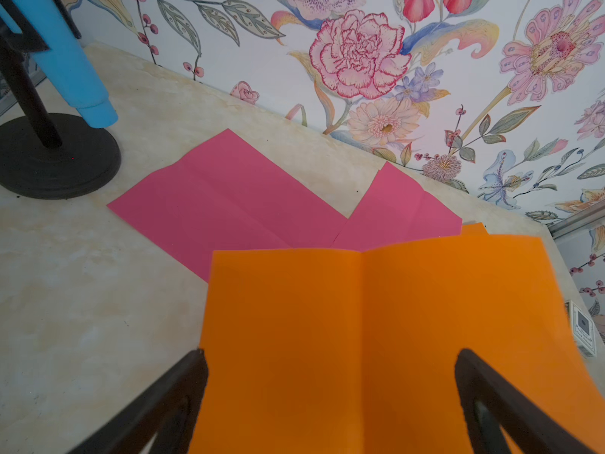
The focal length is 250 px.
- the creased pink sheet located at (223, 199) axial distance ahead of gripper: 27.3 cm
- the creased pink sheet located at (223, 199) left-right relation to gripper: left
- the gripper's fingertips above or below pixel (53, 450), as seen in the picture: above
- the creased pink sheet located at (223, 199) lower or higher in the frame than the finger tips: higher
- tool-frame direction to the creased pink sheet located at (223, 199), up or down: down
